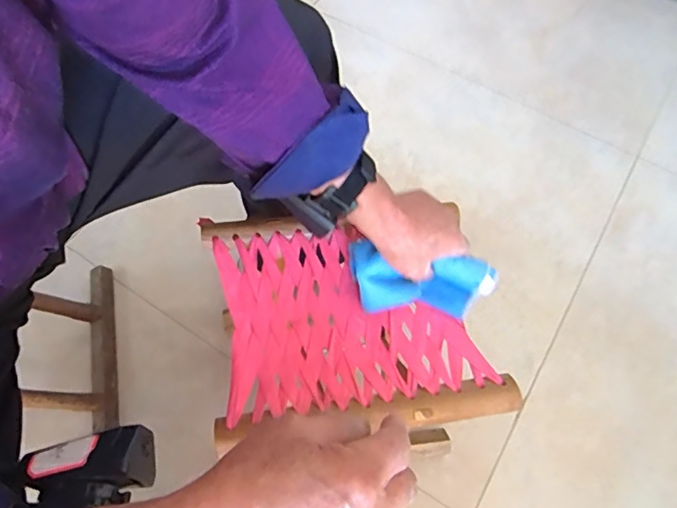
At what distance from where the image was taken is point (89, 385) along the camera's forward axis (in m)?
0.79

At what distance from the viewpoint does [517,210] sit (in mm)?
1029

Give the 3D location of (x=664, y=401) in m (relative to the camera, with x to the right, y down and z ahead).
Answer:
(0.515, 0.233, 0.862)

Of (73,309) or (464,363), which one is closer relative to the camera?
(464,363)

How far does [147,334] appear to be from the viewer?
34.02 inches

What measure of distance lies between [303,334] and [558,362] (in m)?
0.50

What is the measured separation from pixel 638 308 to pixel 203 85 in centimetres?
86.6

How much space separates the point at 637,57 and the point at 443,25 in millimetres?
460

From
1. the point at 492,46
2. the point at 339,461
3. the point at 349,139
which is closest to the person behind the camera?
the point at 339,461

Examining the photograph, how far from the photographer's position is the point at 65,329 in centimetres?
81.1

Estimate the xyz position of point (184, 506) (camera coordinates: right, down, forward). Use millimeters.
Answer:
(-71, 117, 238)

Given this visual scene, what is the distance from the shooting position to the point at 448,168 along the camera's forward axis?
1.10 m

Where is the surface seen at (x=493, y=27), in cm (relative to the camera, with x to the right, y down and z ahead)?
(36.8, -54.1, 127.8)

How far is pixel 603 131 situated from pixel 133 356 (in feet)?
3.35

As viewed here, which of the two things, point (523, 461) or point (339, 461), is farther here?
point (523, 461)

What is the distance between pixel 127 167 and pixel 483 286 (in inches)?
15.56

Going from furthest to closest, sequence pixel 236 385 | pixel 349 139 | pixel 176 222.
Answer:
pixel 176 222, pixel 236 385, pixel 349 139

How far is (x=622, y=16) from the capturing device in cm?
133.6

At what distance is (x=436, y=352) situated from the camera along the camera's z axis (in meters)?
0.58

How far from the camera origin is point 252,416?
52.7 centimetres

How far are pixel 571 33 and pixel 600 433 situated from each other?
866 millimetres

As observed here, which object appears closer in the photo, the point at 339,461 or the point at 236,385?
the point at 339,461

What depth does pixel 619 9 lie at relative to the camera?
52.93 inches
